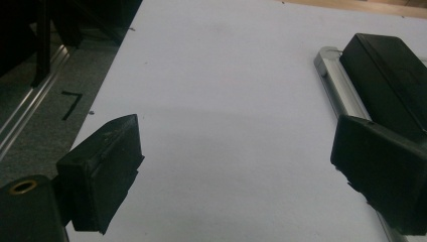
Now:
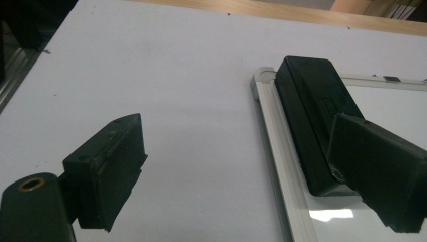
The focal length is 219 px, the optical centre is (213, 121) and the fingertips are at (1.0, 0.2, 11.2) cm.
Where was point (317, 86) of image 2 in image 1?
[392, 58]
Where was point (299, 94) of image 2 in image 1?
[375, 64]
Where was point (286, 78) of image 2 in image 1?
[358, 51]
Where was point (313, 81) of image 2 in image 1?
[387, 54]
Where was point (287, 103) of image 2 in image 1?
[359, 74]
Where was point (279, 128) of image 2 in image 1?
[351, 98]
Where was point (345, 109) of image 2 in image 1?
[423, 78]
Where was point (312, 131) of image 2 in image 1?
[394, 95]
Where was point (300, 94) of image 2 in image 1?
[376, 64]
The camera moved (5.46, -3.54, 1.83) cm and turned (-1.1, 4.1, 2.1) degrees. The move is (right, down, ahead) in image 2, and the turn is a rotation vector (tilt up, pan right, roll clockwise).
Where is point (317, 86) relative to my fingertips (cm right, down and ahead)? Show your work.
In image 1: (392, 58)
Lens distortion: small
Corrected for the turn = (392, 58) rotated by (1.1, -4.1, -2.1) degrees = (366, 51)
Disparity in x = 366 - 317 = 49 px
Pixels from centre = 366 - 213 = 153 px
Depth = (focal length · move right - pixels from centre · move ahead) / disparity = (219 · 5.46 - 153 · 1.83) / 49 = (1195.74 - 279.99) / 49 = 915.75 / 49 = 18.7 cm
Right of the camera = (x - centre x) · depth / focal length = (317 - 213) · 18.7 / 219 = 8.9 cm
Down from the camera = (y - centre y) · depth / focal length = (86 - 121) · 18.7 / 219 = -3.0 cm
Offset = (right, down, depth) - fingertips = (8.9, -3.0, 18.7) - (1.0, 0.2, 11.2) = (7.9, -3.2, 7.5) cm
Between the fingers? no
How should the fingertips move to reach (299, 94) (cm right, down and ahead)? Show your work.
In image 1: (375, 64)
Lens distortion: small
Corrected for the turn = (375, 64) rotated by (1.1, -4.1, -2.1) degrees = (351, 57)
Disparity in x = 351 - 299 = 52 px
Pixels from centre = 351 - 213 = 138 px
Depth = (focal length · move right - pixels from centre · move ahead) / disparity = (219 · 5.46 - 138 · 1.83) / 52 = (1195.74 - 252.54) / 52 = 943.2 / 52 = 18.1 cm
Right of the camera = (x - centre x) · depth / focal length = (299 - 213) · 18.1 / 219 = 7.1 cm
Down from the camera = (y - centre y) · depth / focal length = (94 - 121) · 18.1 / 219 = -2.2 cm
Offset = (right, down, depth) - fingertips = (7.1, -2.2, 18.1) - (1.0, 0.2, 11.2) = (6.1, -2.4, 6.9) cm
Between the fingers? no
